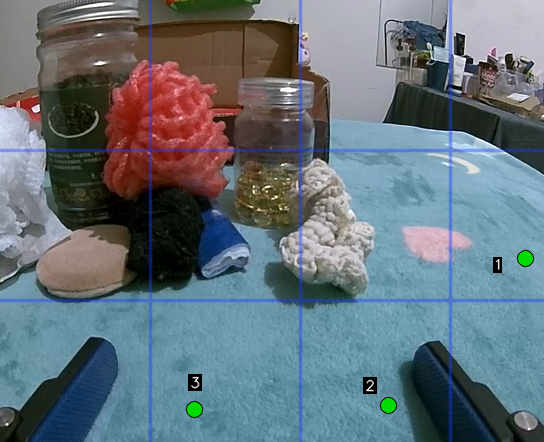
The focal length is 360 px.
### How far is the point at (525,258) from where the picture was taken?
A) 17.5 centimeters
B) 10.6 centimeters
A) 17.5 centimeters

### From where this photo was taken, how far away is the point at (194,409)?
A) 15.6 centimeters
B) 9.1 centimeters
B) 9.1 centimeters

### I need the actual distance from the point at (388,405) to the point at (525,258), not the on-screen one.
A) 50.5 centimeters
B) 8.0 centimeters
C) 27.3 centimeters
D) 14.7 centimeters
D) 14.7 centimeters

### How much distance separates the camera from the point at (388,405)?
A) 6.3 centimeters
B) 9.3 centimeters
B) 9.3 centimeters

